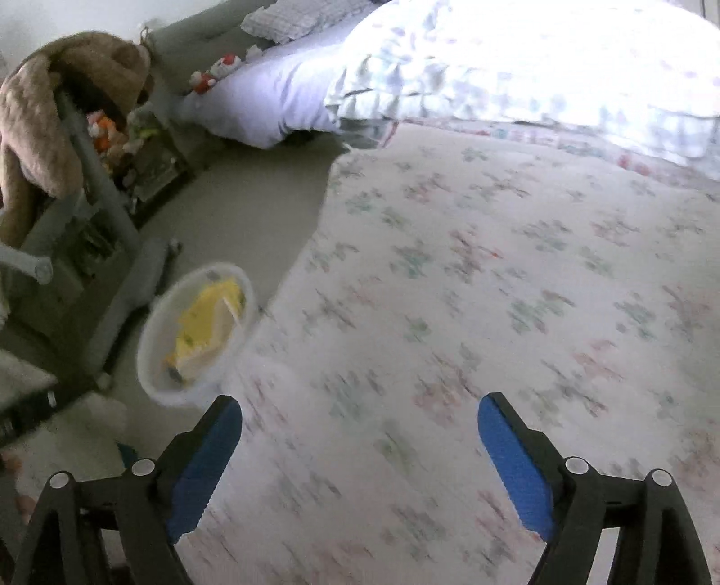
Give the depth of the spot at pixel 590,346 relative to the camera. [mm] 166 millimeters
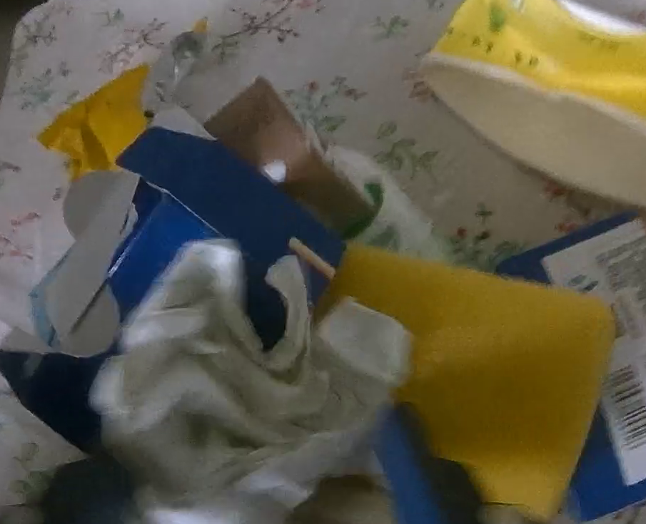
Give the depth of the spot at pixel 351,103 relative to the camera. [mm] 214 millimeters
